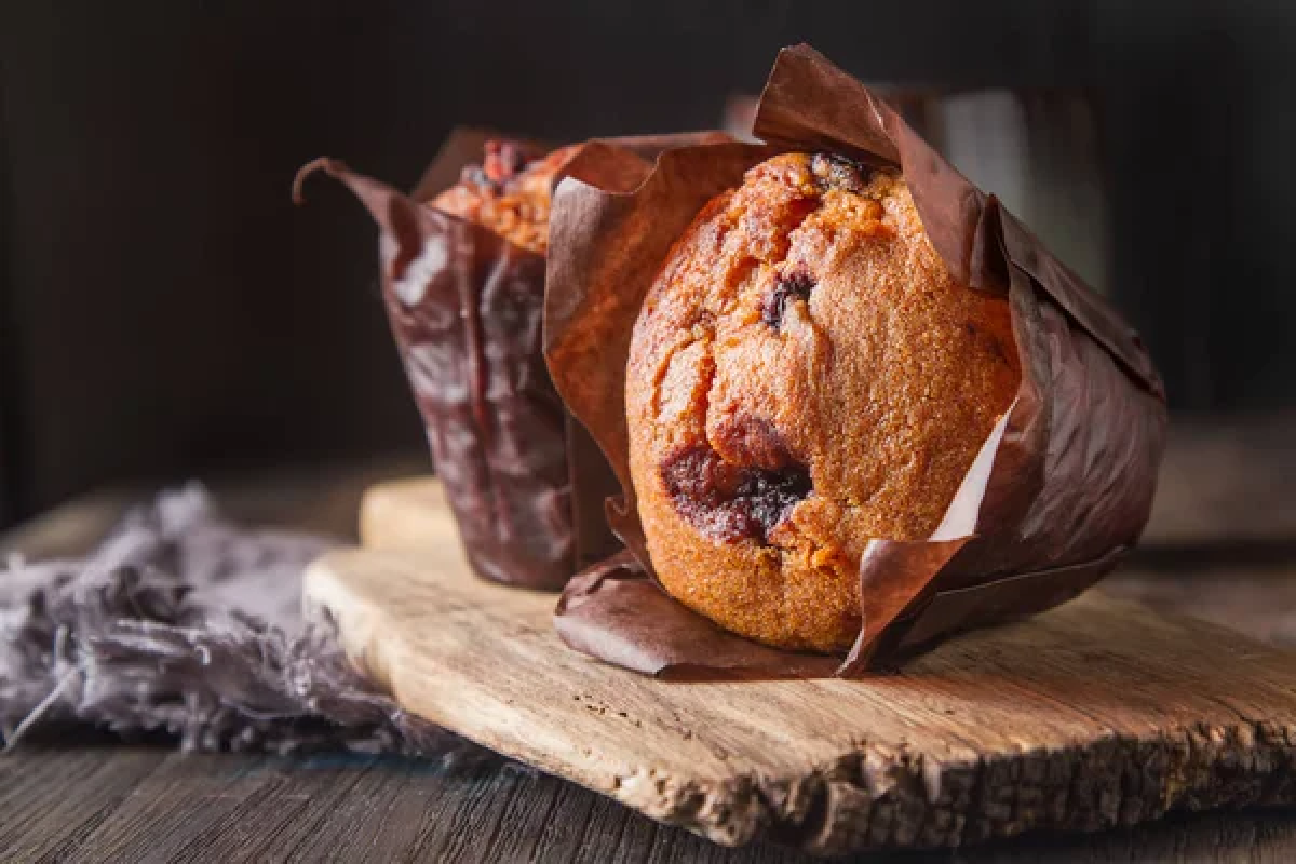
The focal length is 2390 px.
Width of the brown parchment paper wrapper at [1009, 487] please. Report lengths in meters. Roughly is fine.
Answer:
Best guess: 0.10 m.
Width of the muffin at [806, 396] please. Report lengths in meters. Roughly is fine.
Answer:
Best guess: 0.07 m.
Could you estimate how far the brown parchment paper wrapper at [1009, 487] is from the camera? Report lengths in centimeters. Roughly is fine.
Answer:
Looks like 34 cm.
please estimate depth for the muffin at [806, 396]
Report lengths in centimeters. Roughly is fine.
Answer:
35 cm.
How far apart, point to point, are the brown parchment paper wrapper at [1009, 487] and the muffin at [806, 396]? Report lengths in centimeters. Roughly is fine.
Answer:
Just about 3 cm.
